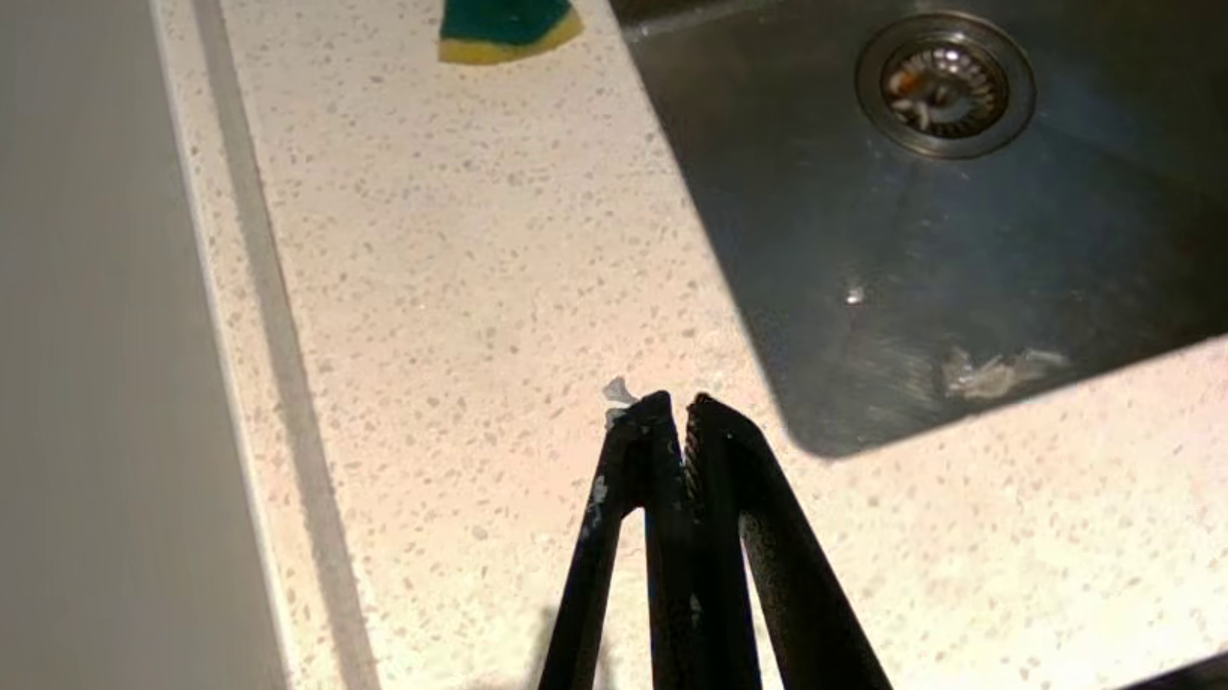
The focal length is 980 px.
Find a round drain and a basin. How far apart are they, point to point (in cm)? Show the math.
Round drain: pixel (946, 89), depth ≈ 64.5 cm
Basin: pixel (1059, 145), depth ≈ 62.6 cm
Difference in the image plane ≈ 7.9 cm
Depth difference = 64.5 - 62.6 = 1.9 cm
Straight-line distance = √(difference in the image plane² + depth difference²) = √(7.9² + 1.9²) = 8.1 cm
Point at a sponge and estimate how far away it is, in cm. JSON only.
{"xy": [511, 17], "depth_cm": 37.9}
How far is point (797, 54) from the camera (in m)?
0.668
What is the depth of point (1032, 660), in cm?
29.2
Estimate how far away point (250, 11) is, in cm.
39.2
